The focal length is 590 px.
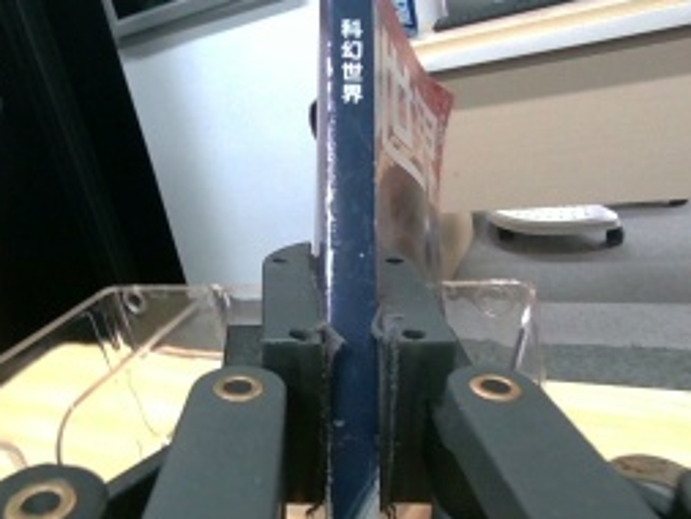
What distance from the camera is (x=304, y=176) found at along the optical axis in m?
1.561

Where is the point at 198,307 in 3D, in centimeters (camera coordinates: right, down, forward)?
(-8.0, 2.6, 31.4)

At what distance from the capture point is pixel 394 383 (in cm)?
8.2

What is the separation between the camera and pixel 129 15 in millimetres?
1522

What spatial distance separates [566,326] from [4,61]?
1539mm

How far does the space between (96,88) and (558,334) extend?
1.312 m

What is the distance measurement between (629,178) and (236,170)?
95.3 cm

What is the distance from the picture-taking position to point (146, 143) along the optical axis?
1.648m

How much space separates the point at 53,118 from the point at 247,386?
152.5 cm

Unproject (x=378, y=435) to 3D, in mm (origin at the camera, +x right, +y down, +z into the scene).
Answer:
(4, 25, 86)

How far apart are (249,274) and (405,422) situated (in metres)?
1.708

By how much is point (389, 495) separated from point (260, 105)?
4.952ft

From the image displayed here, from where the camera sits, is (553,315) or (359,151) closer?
(359,151)

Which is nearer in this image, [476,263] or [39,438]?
[39,438]

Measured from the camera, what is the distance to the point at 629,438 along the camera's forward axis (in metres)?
0.347

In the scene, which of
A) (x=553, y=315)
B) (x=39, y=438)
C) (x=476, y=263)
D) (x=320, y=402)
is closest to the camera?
(x=320, y=402)

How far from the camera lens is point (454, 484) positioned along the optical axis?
0.074m

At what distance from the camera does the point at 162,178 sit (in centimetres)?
169.9

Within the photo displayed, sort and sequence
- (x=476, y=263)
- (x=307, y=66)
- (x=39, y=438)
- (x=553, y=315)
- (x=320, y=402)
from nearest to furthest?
(x=320, y=402) < (x=39, y=438) < (x=307, y=66) < (x=553, y=315) < (x=476, y=263)

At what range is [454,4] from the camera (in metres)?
1.792

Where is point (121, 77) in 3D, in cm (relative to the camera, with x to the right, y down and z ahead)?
(-56.5, -45.8, 143.6)

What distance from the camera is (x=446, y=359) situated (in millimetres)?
82

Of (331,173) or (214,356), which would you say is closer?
(331,173)
